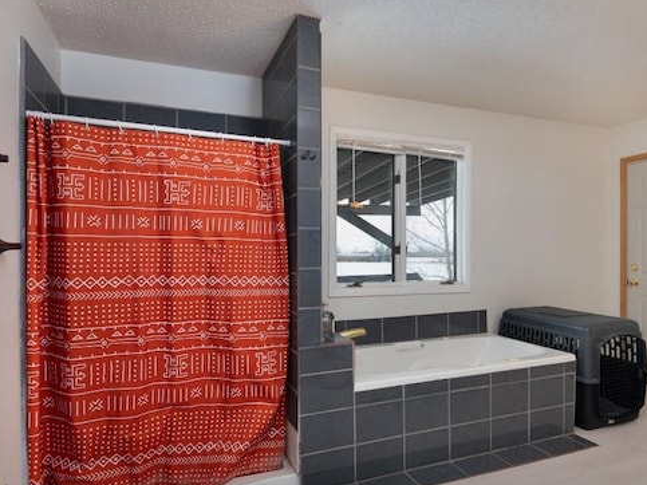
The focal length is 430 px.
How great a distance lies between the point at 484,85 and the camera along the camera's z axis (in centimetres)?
285

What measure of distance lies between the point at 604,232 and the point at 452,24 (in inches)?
106

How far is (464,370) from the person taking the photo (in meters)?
2.29

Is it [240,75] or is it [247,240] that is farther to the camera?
[240,75]

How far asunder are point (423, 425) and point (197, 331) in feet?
4.14

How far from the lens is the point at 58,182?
1865mm

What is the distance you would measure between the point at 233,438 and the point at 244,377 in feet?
0.96

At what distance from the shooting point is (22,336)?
1799 mm

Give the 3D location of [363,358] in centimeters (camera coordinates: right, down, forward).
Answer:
(28, 78, 285)

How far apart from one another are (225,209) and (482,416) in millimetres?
1791

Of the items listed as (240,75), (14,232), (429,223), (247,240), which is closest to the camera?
(14,232)

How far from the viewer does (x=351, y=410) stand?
2.09 meters

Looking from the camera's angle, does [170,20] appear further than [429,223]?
No

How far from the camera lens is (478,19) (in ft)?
6.70

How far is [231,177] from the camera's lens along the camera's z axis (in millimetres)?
2109

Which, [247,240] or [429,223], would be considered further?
[429,223]

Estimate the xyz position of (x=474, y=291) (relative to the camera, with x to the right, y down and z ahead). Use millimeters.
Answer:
(1202, 387, 3288)

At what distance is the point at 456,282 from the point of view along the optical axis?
10.8ft

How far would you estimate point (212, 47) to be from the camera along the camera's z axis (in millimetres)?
2402

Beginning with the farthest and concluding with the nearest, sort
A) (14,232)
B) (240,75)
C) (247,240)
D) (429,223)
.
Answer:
1. (429,223)
2. (240,75)
3. (247,240)
4. (14,232)

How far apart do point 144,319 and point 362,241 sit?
1616 millimetres

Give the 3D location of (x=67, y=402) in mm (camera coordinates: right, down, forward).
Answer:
(-1063, 670, 1852)

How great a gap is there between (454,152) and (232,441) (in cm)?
254
